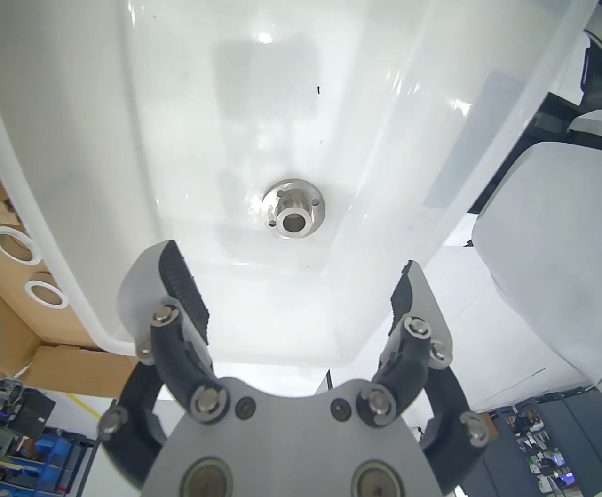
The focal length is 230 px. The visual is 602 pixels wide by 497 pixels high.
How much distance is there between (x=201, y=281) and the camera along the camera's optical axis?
0.255 meters

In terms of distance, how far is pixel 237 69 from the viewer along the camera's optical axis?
0.452ft

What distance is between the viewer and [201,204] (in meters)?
0.195

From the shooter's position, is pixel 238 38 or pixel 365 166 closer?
pixel 238 38

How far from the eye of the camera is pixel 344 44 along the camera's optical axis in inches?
5.19

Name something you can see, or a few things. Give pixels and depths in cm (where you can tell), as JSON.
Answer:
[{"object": "round metal flange", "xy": [292, 214], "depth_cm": 18.4}, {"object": "clear plastic tray", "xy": [423, 141]}]

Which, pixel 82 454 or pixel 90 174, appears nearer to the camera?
pixel 90 174

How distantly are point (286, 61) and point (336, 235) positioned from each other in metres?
0.144

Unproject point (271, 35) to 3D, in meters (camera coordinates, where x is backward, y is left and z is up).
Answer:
(-0.128, 0.013, 0.129)

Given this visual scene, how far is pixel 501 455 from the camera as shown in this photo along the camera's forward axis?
3383 millimetres

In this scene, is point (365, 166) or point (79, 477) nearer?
point (365, 166)

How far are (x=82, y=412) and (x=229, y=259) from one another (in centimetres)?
431.7

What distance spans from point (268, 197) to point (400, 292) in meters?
0.126

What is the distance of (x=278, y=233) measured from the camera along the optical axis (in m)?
0.212

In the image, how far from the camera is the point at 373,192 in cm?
19.6

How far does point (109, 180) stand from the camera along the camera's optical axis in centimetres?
17.8

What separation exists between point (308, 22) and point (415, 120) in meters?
0.097

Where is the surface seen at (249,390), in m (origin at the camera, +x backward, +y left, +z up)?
(-0.062, 0.012, -0.039)
